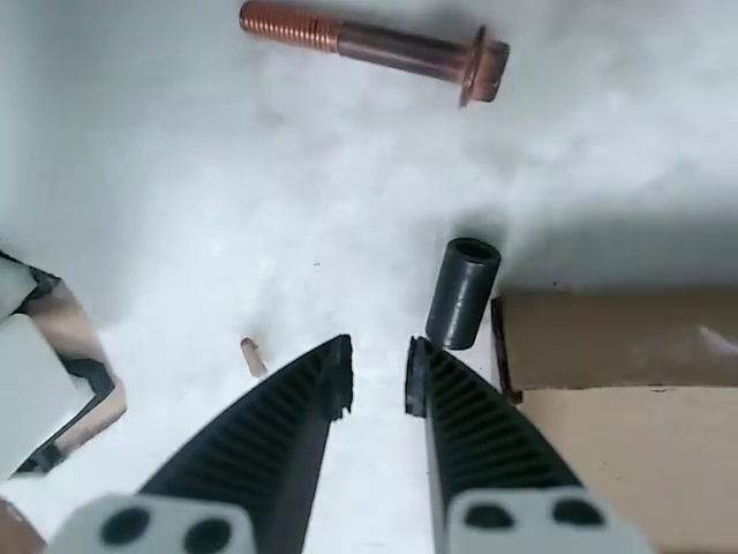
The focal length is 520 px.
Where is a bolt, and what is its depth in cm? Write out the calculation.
Location: (376, 44)
Endpoints: (278, 42), (505, 70)
Size in pixels = √((505 - 278)² + (70 - 42)²) = 229 px
Real size ≈ 6.1 cm
Distance = focal length × real size / size in pixels = 520 × 6.1 / 229 = 13.9 cm
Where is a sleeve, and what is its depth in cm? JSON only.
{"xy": [461, 292], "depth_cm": 15.9}
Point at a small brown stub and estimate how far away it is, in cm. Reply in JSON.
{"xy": [251, 359], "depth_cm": 19.6}
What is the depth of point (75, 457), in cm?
23.8
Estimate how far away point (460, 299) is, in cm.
16.0
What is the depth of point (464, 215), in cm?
16.3
